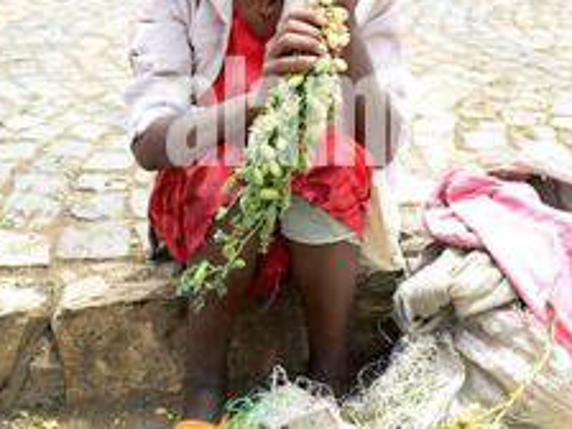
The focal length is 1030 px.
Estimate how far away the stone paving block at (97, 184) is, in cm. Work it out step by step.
Edge pixels: (74, 182), (126, 182)
Physical size: about 16.5 cm
Size in pixels = 126 - 74 = 52 px
Distance = focal length * physical size / size in pixels = 1030 * 16.5 / 52 = 326.8 cm
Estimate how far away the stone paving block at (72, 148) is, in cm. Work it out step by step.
Edge pixels: (46, 150), (92, 148)
Physical size: about 16.2 cm
Size in pixels = sqrt((92 - 46)^2 + (150 - 148)^2) = 46 px
Distance = focal length * physical size / size in pixels = 1030 * 16.2 / 46 = 362.7 cm
